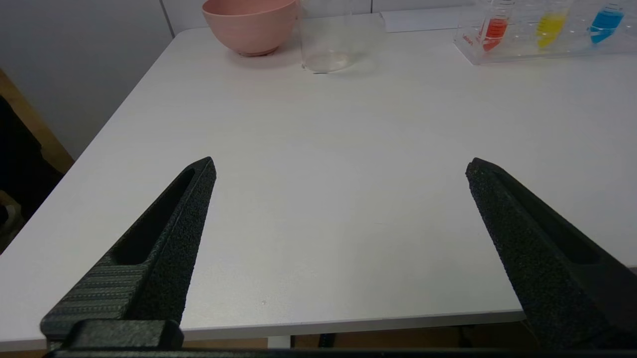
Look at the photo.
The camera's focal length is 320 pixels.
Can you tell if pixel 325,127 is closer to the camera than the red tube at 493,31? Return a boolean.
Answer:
true
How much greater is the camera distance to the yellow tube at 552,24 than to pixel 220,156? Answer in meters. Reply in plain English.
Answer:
0.075 meters behind.
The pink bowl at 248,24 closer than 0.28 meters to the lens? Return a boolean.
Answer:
false
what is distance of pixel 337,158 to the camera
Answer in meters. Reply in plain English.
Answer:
Around 0.323 meters.
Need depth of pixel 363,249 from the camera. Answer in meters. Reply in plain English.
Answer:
0.248 meters or so.
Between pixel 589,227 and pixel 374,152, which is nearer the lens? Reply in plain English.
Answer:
The nearer one is pixel 589,227.
